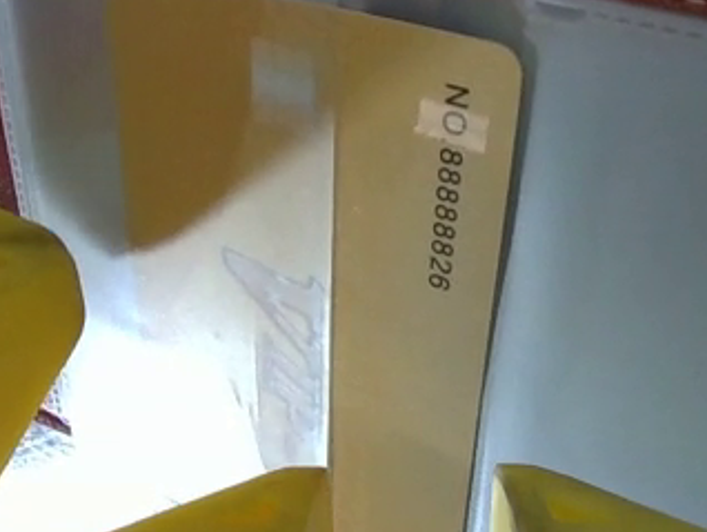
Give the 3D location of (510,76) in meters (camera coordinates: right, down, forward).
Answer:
(0.016, -0.019, 0.087)

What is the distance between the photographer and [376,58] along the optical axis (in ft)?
0.308

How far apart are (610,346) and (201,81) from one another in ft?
0.191

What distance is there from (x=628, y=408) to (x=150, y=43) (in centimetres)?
7.3

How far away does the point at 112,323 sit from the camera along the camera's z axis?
0.143 m

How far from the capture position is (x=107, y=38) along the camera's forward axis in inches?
4.50

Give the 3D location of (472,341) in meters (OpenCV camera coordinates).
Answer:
(0.014, 0.009, 0.105)

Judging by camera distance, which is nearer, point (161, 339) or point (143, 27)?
point (143, 27)

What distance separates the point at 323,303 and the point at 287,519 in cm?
3.9

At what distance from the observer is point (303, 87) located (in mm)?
101

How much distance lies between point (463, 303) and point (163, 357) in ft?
0.189

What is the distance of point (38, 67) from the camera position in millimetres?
124

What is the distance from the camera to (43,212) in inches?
5.48

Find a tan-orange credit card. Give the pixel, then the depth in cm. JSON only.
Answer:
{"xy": [361, 332], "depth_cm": 11.4}

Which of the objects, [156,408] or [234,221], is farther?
[156,408]

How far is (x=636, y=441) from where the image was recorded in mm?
98

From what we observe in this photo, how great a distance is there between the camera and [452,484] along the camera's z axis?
4.61 inches

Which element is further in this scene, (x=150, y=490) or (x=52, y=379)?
(x=150, y=490)
